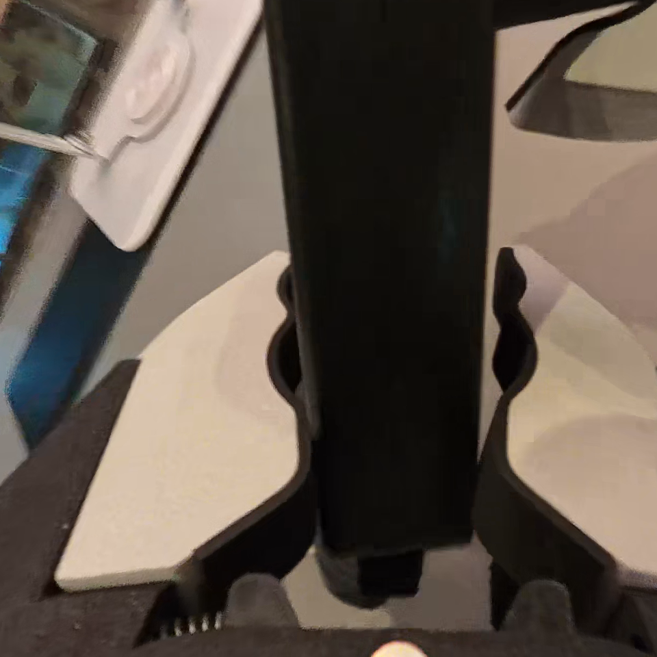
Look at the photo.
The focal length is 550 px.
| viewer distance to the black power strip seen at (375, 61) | 57 millimeters |
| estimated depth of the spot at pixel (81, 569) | 68 millimeters |
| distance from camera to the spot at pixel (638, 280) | 165 millimeters |
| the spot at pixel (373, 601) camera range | 122 millimeters |
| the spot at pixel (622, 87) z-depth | 70 millimeters |
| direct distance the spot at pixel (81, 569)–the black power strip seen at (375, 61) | 64 millimeters |
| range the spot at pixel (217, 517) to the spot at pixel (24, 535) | 22 millimeters |
